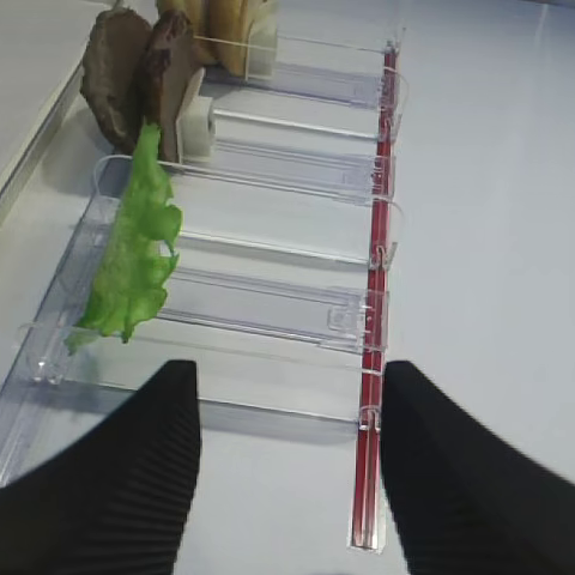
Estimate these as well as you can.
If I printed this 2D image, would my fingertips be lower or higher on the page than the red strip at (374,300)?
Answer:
lower
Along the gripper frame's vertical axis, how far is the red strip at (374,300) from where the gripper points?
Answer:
down 7.7 cm
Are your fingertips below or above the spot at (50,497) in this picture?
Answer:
above
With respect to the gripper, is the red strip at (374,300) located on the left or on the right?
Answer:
right
